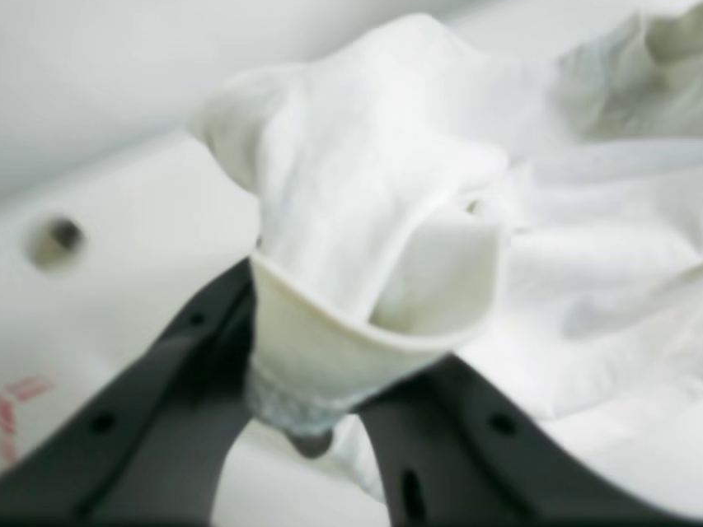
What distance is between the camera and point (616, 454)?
0.341 meters

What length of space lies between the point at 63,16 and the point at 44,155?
0.549 ft

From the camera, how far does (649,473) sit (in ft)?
1.102

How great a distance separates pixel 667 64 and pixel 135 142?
1.768 ft

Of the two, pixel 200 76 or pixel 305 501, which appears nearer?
pixel 305 501

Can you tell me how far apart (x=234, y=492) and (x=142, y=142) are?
428 mm

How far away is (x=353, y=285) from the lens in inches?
3.61

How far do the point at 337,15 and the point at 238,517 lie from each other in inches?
21.15

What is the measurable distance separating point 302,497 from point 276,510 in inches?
0.88

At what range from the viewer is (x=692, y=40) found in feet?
0.570

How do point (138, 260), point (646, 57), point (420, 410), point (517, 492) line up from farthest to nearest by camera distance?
point (138, 260), point (646, 57), point (420, 410), point (517, 492)

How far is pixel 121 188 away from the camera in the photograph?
52.4cm

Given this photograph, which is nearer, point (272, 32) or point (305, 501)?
point (305, 501)

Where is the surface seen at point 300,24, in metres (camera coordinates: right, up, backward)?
(-0.061, 0.279, -0.525)

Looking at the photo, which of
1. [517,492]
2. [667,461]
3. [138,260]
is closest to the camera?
[517,492]

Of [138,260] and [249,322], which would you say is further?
[138,260]

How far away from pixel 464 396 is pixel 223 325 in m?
0.046

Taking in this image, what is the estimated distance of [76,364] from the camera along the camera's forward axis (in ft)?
1.362

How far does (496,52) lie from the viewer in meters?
0.569

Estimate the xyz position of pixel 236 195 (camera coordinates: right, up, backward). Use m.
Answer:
(-0.132, 0.077, -0.500)

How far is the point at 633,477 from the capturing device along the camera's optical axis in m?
0.335

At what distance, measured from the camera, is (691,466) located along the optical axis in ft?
1.108

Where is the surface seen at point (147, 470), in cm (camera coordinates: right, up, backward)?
(-2.9, -2.9, -6.0)
